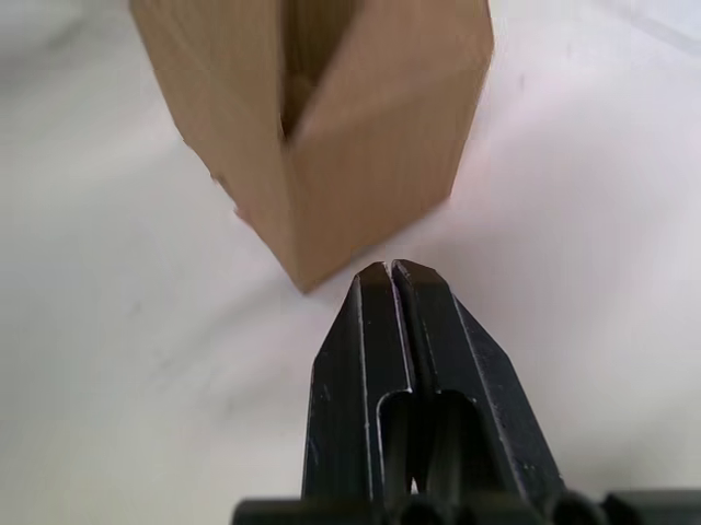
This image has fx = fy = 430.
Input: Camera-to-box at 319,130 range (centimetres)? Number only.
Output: 9.4
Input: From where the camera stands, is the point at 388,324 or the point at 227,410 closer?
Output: point at 388,324
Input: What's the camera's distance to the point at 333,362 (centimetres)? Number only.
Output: 6.5
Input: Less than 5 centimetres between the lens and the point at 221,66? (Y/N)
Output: N
